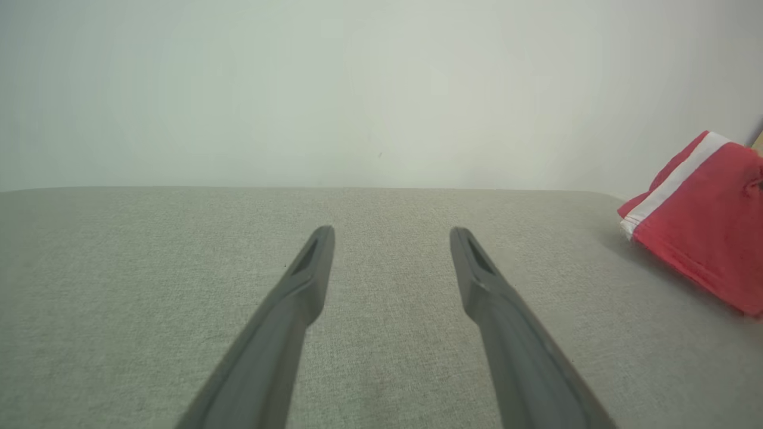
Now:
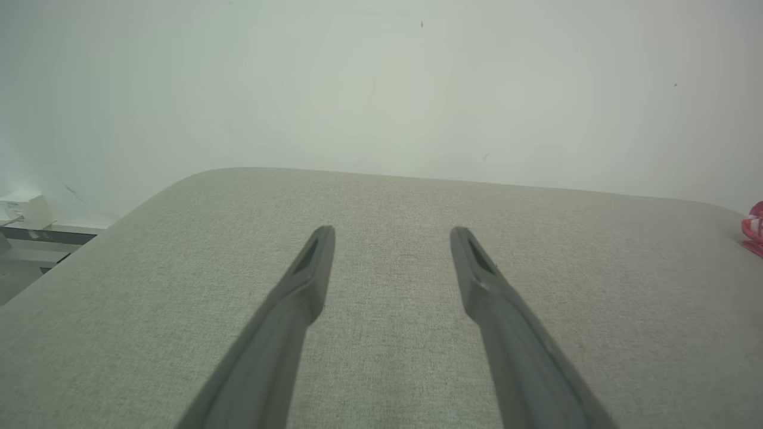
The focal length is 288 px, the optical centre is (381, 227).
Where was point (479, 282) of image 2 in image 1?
on the gripper
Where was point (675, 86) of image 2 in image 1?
[557, 78]
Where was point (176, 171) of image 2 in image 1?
out of view
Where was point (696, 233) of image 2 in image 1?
[587, 235]
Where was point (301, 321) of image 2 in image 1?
on the gripper
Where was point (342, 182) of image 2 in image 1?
[166, 205]
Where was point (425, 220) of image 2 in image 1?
[270, 261]
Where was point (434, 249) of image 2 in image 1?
hidden
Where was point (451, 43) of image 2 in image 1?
[321, 20]
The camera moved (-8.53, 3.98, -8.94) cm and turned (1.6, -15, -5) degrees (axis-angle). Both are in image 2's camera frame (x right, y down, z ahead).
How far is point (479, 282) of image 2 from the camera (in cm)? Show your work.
Same point in image 1: it moves with the camera, so can't triangulate
Depth ≈ 8.2 cm
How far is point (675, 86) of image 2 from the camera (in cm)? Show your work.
Same point in image 1: (557, 78)
Lens distortion: too large to triangulate
Depth ≈ 59.2 cm
